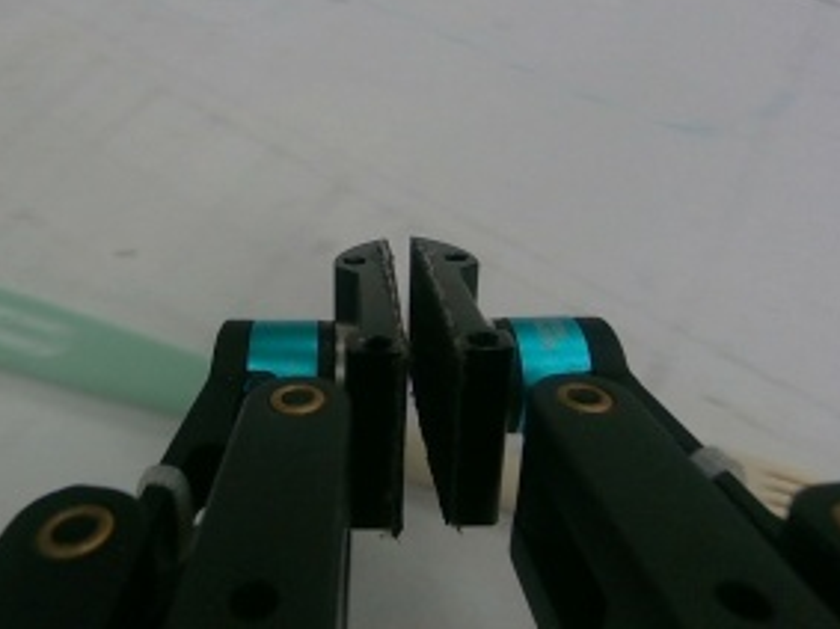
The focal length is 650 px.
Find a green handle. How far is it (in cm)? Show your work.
Location: (46, 339)
Endpoints: (30, 375), (52, 304)
Size in the image = √((52 − 30)² + (375 − 304)²) = 74 px
Actual size ≈ 1.5 cm
Distance from the camera = focal length × actual size ÷ size in the image = 650 × 1.5 ÷ 74 = 13.2 cm
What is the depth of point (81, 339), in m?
0.131
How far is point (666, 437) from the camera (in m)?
0.062
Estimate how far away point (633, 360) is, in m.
0.126
